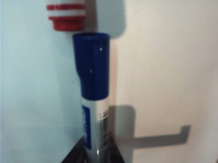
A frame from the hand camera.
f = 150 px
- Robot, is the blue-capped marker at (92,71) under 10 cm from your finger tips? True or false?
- true
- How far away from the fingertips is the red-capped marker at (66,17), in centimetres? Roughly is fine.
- 7 cm
